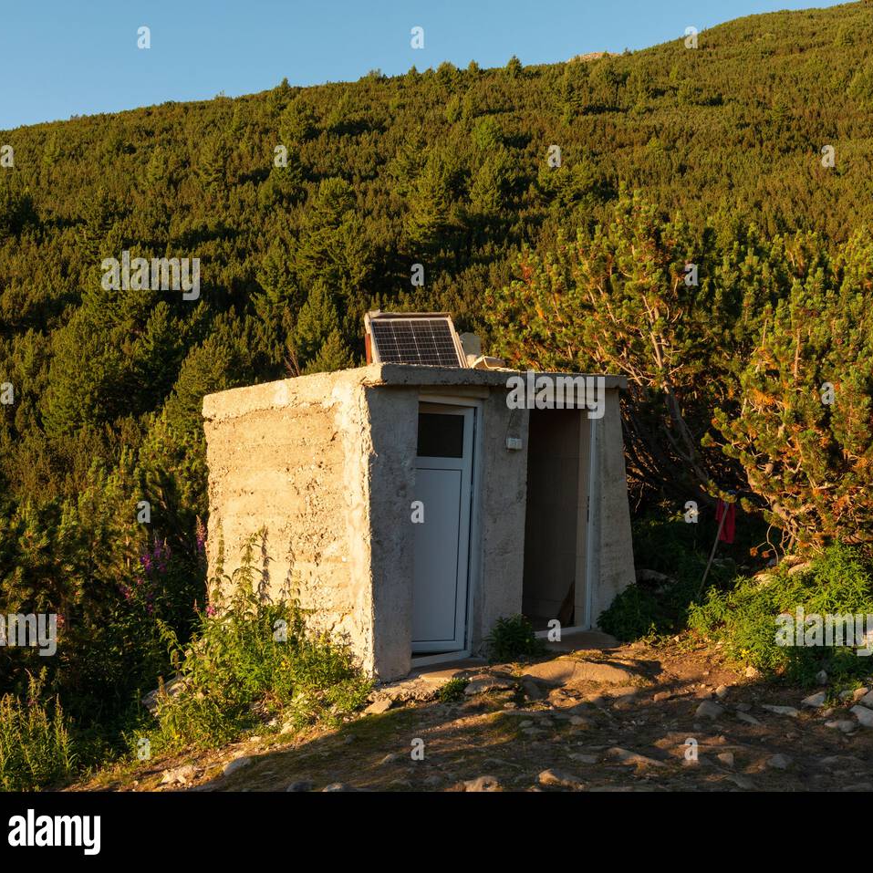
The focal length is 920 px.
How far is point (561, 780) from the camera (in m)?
4.738
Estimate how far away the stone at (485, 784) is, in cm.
464.1
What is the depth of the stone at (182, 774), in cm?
599.2
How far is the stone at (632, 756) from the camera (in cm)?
527.7
